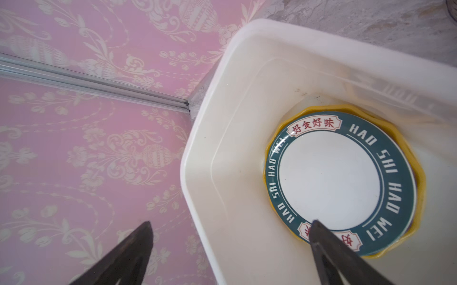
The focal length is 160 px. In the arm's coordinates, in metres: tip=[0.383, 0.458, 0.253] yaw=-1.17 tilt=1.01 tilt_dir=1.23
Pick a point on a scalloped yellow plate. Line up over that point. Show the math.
Scalloped yellow plate: pixel (420, 177)
Spot straight below the gripper: (336, 191)
Error right in the picture ≈ 0.078 m
Error up in the picture ≈ 0.021 m
Picture right, in the arm's axes = (cos(yaw), sin(yaw)) = (cos(-1.17), sin(-1.17)) = (0.390, -0.921)
Picture up, in the arm's axes = (-sin(yaw), cos(yaw)) = (0.921, 0.390)
Move = error right × picture right + error up × picture up = 0.078 × (0.390, -0.921) + 0.021 × (0.921, 0.390) = (0.050, -0.064) m
Target = tip + move = (0.383, 0.458) + (0.050, -0.064) = (0.433, 0.394) m
Length of the move = √(0.050² + (-0.064)²) = 0.081 m
Lined up before the move (within 0.02 m)? 0.081 ≥ 0.02, so no
